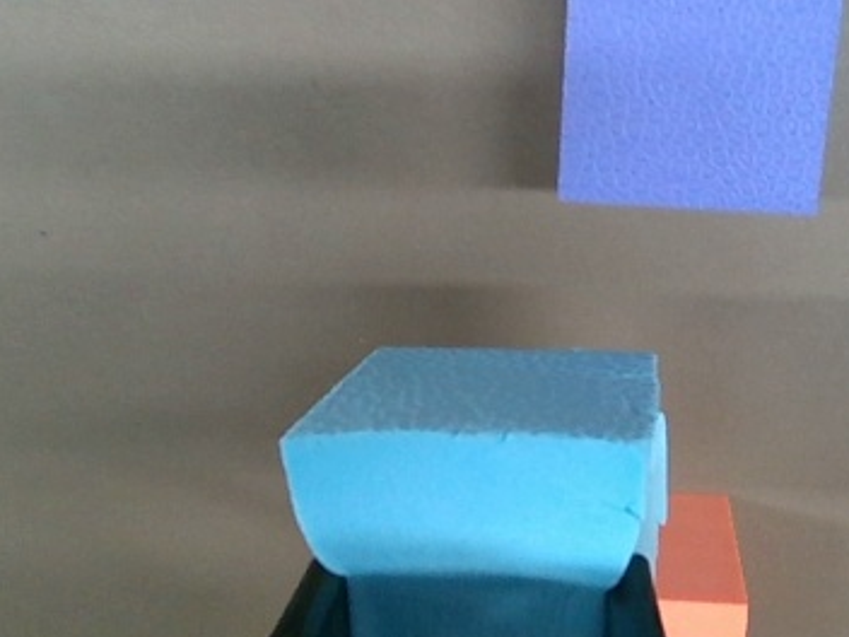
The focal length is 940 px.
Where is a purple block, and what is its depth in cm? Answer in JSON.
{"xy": [698, 73], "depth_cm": 20.5}
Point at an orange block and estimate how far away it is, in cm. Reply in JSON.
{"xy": [705, 599], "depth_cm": 24.7}
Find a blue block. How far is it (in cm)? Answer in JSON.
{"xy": [478, 486], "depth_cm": 13.6}
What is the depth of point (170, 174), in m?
0.28
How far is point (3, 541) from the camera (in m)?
0.32
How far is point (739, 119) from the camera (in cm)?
20.6
